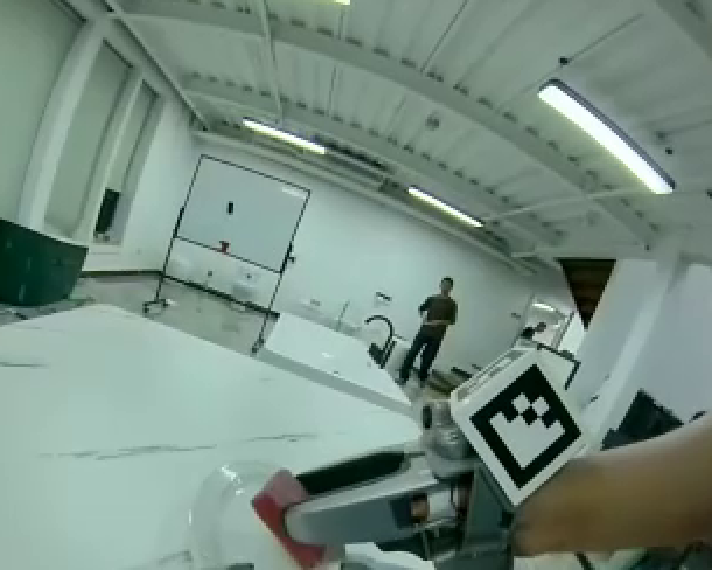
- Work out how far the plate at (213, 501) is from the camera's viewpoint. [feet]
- 0.7 ft.
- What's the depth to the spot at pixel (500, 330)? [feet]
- 18.1 ft.
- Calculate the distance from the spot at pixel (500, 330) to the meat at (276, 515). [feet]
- 19.2 ft.
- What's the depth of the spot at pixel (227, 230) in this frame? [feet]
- 11.9 ft.
